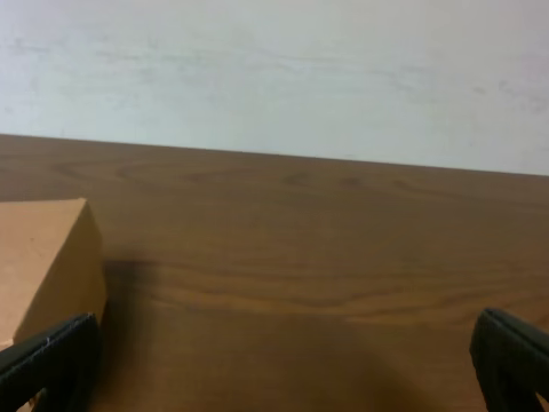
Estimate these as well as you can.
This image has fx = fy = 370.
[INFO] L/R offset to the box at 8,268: left: 0.15 m
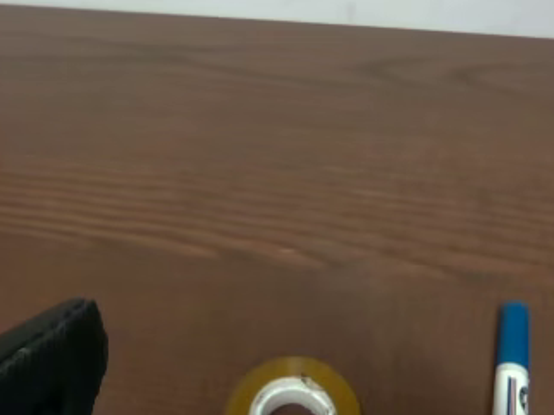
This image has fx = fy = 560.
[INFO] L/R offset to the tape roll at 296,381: left: 0.03 m
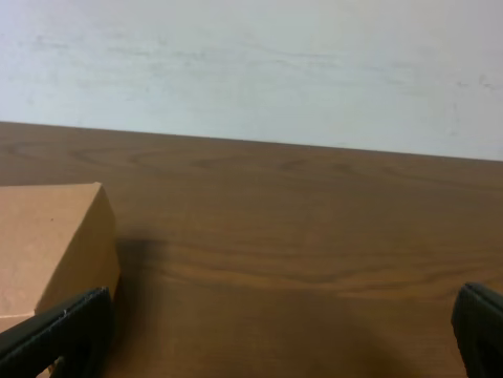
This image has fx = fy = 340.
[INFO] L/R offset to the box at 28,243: left: 0.15 m
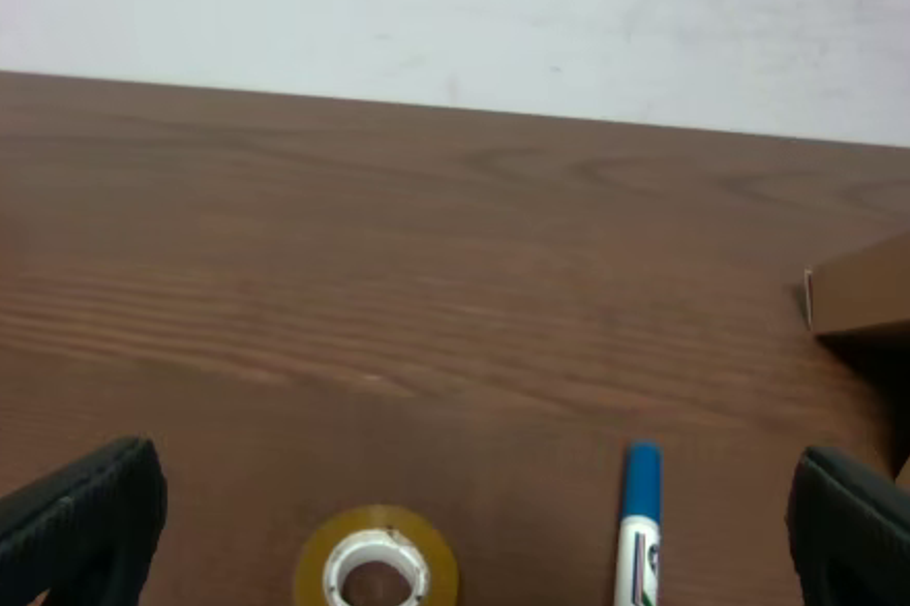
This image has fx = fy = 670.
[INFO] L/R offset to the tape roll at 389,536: left: 0.03 m
